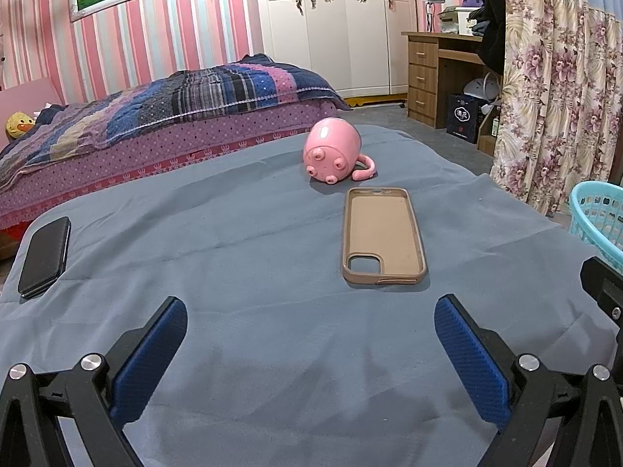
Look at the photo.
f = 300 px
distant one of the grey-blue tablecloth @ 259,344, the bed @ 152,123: bed
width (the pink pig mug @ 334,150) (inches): 3
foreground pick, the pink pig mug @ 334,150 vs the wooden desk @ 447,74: pink pig mug
